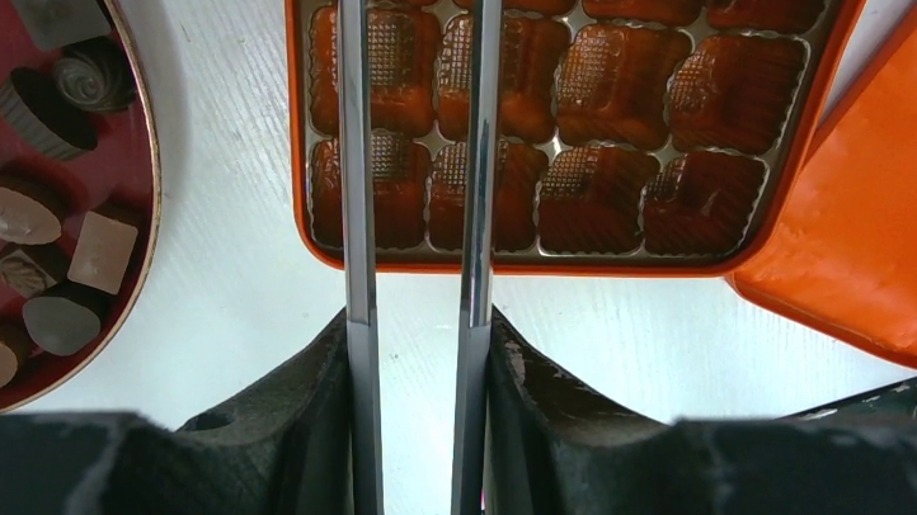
1. From this photo, how wide is the chocolate located at x=65, y=312 (m)?
0.039
2. What distance separates the orange lid located at x=851, y=272 from the camera (m)?
0.293
3. Could you tell me how far apart the orange lid located at x=851, y=272 and the chocolate located at x=65, y=312 really are (m)?
0.392
